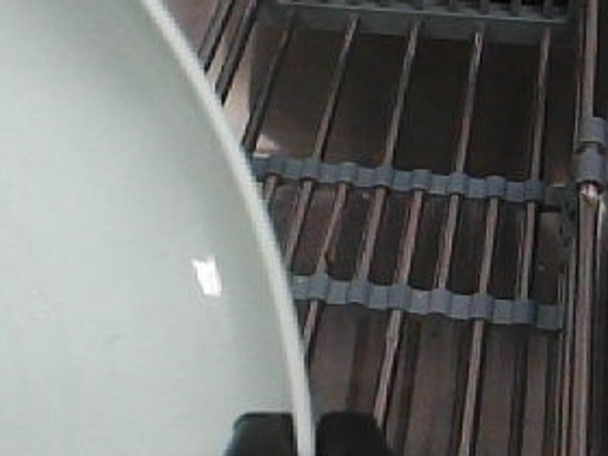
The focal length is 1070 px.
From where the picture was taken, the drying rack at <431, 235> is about 44.7 centimeters away.
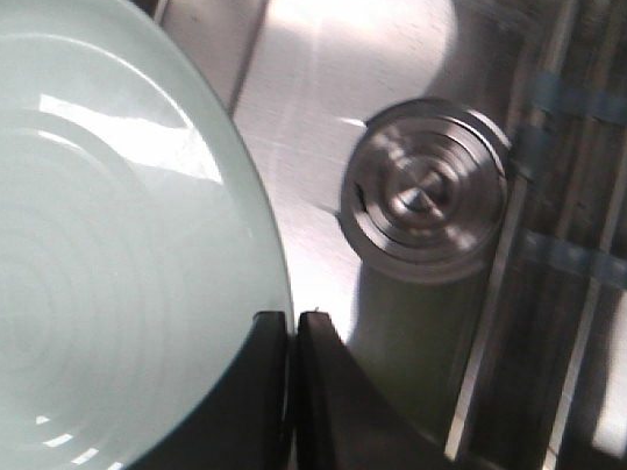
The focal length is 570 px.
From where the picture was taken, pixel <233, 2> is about 49.8 centimeters away.
